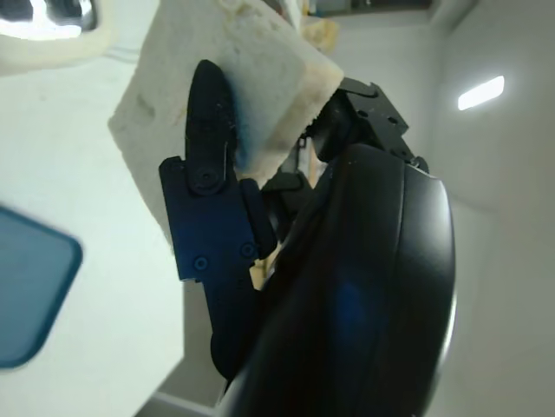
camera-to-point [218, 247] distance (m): 0.074
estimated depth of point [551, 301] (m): 1.896
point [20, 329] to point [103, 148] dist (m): 0.267
